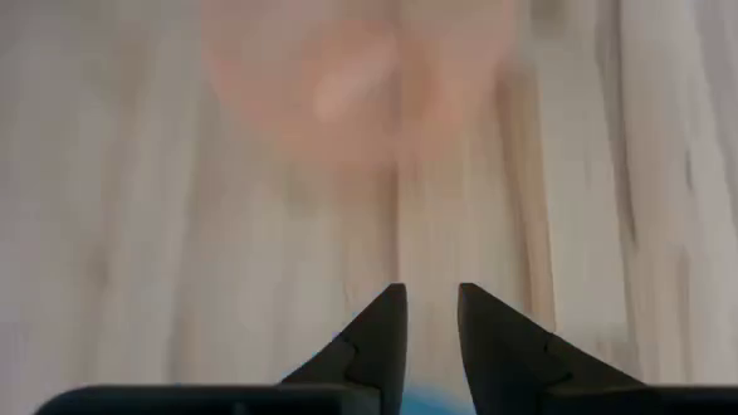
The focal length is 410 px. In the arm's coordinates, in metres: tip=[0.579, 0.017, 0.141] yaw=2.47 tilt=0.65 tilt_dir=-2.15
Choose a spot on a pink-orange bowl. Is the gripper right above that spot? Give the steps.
Pink-orange bowl: at (366, 76)
Where the gripper would land: (435, 327)
Error right in the image ≈ -0.047 m
Error up in the image ≈ 0.176 m
Image right, in the arm's axes = (cos(yaw), sin(yaw)) = (cos(2.47), sin(2.47)) = (-0.783, 0.622)
Image up, in the arm's axes = (-sin(yaw), cos(yaw)) = (-0.622, -0.783)
Move = error right · image right + error up · image up = -0.047 · (-0.783, 0.622) + 0.176 · (-0.622, -0.783) = (-0.073, -0.167) m
Goal = tip + move = (0.579, 0.017) + (-0.073, -0.167) = (0.506, -0.150) m
Distance to move = √((-0.073)² + (-0.167)²) = 0.182 m
Lined up (within 0.02 m)? 0.182 ≥ 0.02, so no
